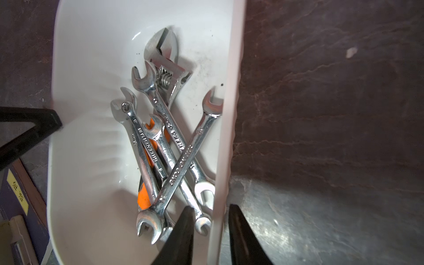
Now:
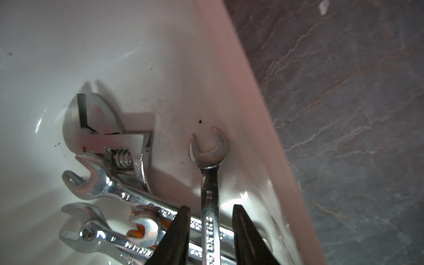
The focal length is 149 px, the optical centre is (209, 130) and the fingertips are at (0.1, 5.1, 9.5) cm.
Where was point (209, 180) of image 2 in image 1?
[205, 123]
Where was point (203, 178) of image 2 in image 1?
[203, 120]
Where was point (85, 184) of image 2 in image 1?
[140, 79]
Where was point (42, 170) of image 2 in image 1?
[122, 62]
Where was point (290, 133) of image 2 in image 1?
[276, 130]
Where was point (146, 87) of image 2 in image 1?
[203, 45]
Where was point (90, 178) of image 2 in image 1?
[144, 77]
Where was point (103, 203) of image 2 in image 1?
[140, 99]
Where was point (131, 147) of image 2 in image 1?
[174, 74]
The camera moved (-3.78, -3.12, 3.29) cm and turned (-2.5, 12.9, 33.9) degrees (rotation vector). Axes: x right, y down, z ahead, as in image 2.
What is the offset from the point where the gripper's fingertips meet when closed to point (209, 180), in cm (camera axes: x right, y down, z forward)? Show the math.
In image 1: (205, 123)
Lens distortion: small, but non-square pixels can throw off triangulation
Estimated depth ≈ 10.4 cm
Right of the camera ≈ 0.0 cm
Down from the camera ≈ 3.3 cm
From the fingertips = (right, down, depth) - fingertips = (0.0, 3.3, 10.4) - (0.1, 5.1, 9.5) = (-0.1, -1.8, 0.9) cm
Between the fingers? no
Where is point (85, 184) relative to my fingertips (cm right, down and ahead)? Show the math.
In image 1: (140, 79)
Lens distortion: small, but non-square pixels can throw off triangulation
Estimated depth ≈ 10.3 cm
Right of the camera ≈ -8.6 cm
Down from the camera ≈ 3.5 cm
From the fingertips = (right, down, depth) - fingertips = (-8.6, 3.5, 10.3) - (0.1, 5.1, 9.5) = (-8.7, -1.6, 0.8) cm
Between the fingers? no
